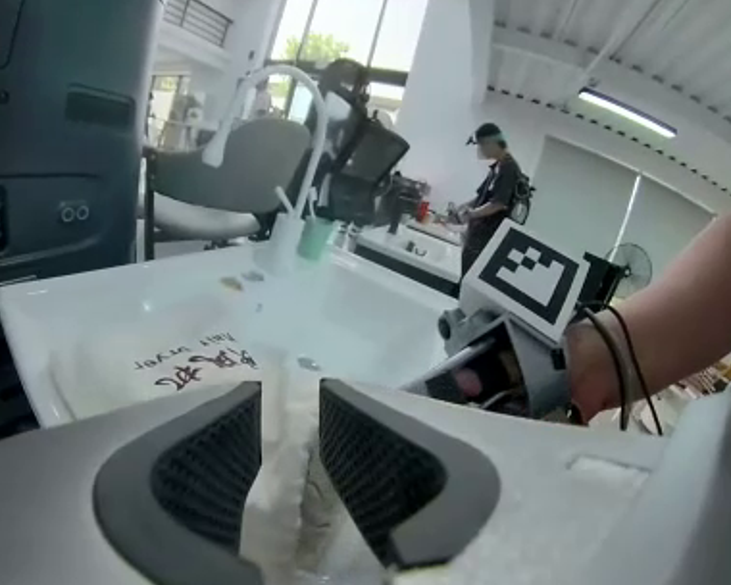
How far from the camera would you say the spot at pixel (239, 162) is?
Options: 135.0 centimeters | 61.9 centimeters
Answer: 61.9 centimeters
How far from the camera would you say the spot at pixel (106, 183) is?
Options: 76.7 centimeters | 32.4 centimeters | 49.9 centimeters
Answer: 32.4 centimeters
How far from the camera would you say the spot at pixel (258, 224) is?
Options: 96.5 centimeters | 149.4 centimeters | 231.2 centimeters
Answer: 96.5 centimeters
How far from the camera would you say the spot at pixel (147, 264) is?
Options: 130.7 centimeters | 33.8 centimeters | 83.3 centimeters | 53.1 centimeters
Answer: 33.8 centimeters
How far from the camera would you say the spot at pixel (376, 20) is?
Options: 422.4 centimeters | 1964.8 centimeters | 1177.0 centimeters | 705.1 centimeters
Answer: 422.4 centimeters
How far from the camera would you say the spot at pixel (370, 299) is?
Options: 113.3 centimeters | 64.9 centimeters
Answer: 64.9 centimeters
